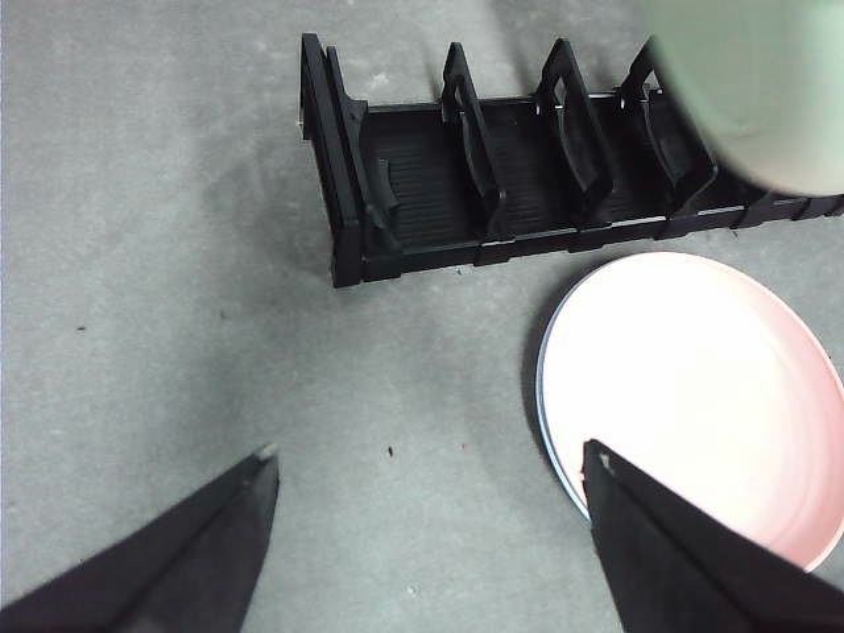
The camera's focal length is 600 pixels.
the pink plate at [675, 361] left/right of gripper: right
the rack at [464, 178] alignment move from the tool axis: right 0.02 metres, up 0.02 metres
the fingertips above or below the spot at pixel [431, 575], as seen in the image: above
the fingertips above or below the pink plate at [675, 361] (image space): below
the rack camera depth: 0.40 metres
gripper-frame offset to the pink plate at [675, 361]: right 0.16 metres, down 0.09 metres, forward 0.25 metres
